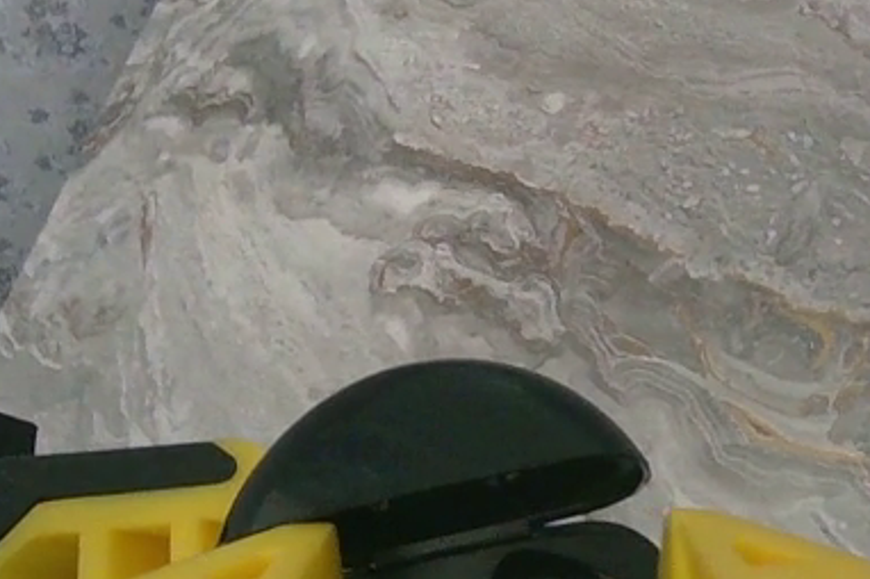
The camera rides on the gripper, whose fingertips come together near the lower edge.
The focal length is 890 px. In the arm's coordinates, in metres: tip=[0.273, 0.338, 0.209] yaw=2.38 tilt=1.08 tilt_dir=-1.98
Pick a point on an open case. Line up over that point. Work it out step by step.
Open case: pixel (445, 463)
Spot straight below the gripper: (517, 565)
Error right in the image ≈ 0.001 m
Error up in the image ≈ 0.008 m
Image right, in the arm's axes = (cos(yaw), sin(yaw)) = (cos(2.38), sin(2.38)) = (-0.724, 0.690)
Image up, in the arm's axes = (-sin(yaw), cos(yaw)) = (-0.690, -0.724)
Move = error right × image right + error up × image up = 0.001 × (-0.724, 0.690) + 0.008 × (-0.690, -0.724) = (-0.006, -0.005) m
Goal = tip + move = (0.273, 0.338) + (-0.006, -0.005) = (0.267, 0.333) m
Distance to move = √((-0.006)² + (-0.005)²) = 0.008 m
Lined up before the move (within 0.02 m)? 0.008 < 0.02, so yes
